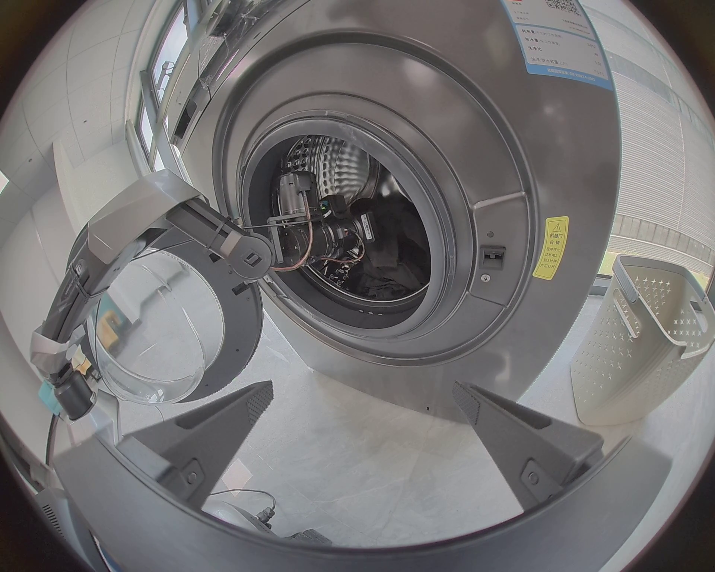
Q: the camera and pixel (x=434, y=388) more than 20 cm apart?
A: yes
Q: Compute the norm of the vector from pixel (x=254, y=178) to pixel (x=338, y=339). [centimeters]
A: 32.1
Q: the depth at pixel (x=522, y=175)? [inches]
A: 3.7
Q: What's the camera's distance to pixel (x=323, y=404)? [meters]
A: 0.530
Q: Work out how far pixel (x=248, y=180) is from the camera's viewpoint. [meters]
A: 0.218
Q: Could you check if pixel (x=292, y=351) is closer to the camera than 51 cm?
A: no
